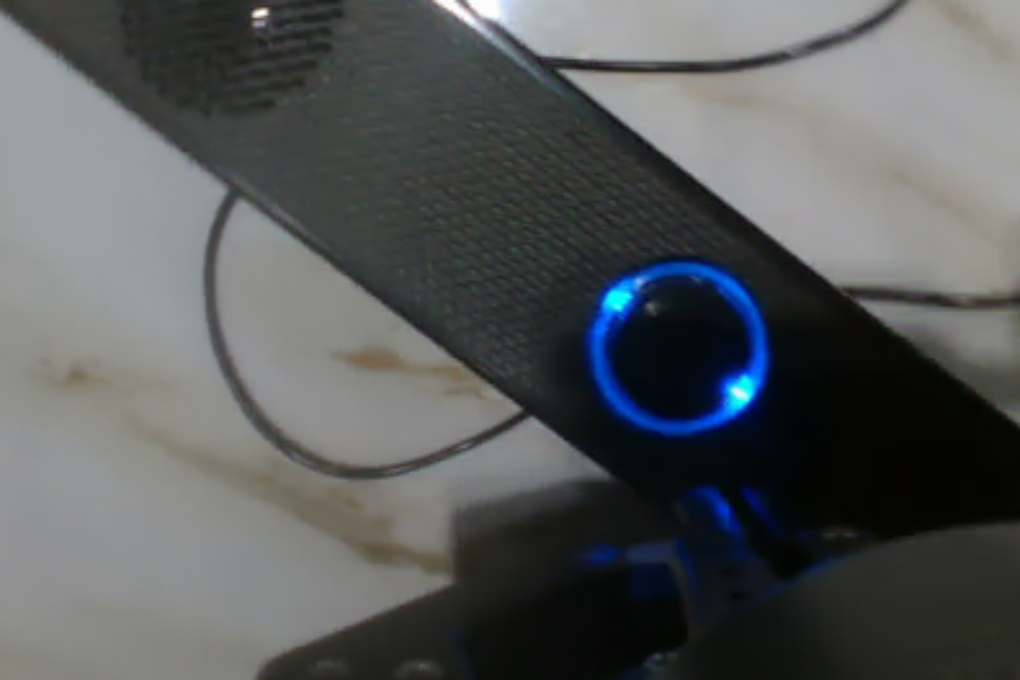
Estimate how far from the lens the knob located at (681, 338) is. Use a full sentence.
In camera coordinates, the knob located at (681, 338) has a depth of 23.7 cm.
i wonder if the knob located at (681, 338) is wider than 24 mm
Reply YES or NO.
YES
